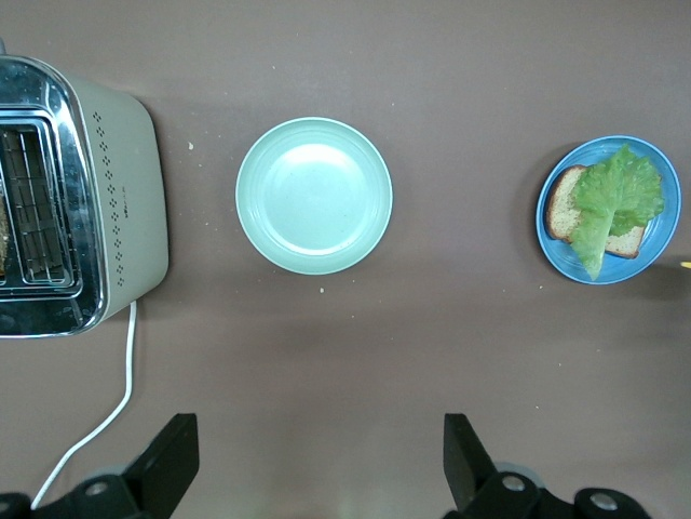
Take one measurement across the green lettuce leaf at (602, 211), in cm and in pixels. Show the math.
Real size ≈ 14.1 cm
Edge pixels: (571, 244), (651, 162)
Size in the image = √((651 - 571)² + (244 - 162)²) = 115 px
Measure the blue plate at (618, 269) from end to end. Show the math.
Real size ≈ 19.9 cm
Edge pixels: (554, 264), (663, 155)
Size in the image = √((663 - 554)² + (264 - 155)²) = 154 px
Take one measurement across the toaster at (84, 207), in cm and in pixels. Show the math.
Real size ≈ 23.1 cm
Edge pixels: (84, 80), (84, 330)
Size in the image = 330 - 80 = 250 px
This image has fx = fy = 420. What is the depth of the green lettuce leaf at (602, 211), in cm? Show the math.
Distance from the camera = focal length × real size / size in the image = 420 × 14.1 / 115 = 51.5 cm
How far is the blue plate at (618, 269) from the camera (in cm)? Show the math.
Distance from the camera = focal length × real size / size in the image = 420 × 19.9 / 154 = 54.3 cm
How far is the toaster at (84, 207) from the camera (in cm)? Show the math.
Distance from the camera = focal length × real size / size in the image = 420 × 23.1 / 250 = 38.8 cm
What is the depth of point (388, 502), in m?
0.665
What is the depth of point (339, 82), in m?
0.525
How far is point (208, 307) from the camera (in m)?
0.580
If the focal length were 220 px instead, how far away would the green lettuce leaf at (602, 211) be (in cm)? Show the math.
Distance from the camera = focal length × real size / size in the image = 220 × 14.1 / 115 = 27.0 cm
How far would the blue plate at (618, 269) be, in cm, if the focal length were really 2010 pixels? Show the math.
Distance from the camera = focal length × real size / size in the image = 2010 × 19.9 / 154 = 259.7 cm
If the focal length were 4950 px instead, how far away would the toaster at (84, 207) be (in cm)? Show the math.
Distance from the camera = focal length × real size / size in the image = 4950 × 23.1 / 250 = 457.4 cm
